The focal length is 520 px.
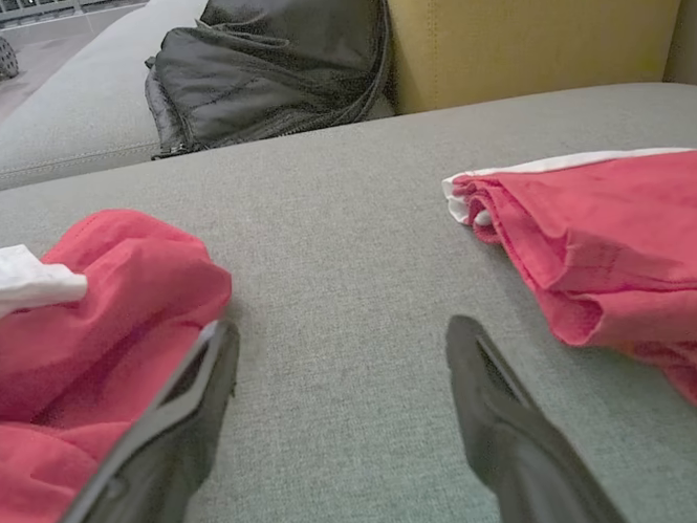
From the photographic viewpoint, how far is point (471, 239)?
27.6 cm

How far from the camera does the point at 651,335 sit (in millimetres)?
179

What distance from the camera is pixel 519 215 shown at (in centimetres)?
21.9

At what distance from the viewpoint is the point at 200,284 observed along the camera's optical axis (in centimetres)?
22.6

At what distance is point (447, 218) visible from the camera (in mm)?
295

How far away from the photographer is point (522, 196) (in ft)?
0.72

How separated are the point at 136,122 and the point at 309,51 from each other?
226 millimetres

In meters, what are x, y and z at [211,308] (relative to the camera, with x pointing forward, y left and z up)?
(0.227, 0.060, -0.021)

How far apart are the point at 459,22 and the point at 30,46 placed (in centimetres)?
381.6

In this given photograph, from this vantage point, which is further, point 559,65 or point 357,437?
point 559,65

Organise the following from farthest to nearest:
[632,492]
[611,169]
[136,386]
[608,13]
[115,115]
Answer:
1. [115,115]
2. [608,13]
3. [611,169]
4. [136,386]
5. [632,492]

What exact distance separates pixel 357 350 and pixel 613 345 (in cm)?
9.7

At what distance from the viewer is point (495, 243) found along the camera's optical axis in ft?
0.89

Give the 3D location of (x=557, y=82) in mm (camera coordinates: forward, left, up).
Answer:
(593, -237, 204)

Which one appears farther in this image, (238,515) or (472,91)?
(472,91)

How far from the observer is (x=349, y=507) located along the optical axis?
175mm

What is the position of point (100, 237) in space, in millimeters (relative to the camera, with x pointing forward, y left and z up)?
(245, 119, 11)

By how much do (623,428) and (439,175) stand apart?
19.3 centimetres

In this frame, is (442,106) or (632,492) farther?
(442,106)

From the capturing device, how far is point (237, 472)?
0.19 m

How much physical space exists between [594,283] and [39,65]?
346.4 centimetres

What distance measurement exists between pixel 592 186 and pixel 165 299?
203 millimetres

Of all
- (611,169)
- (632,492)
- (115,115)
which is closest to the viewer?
(632,492)
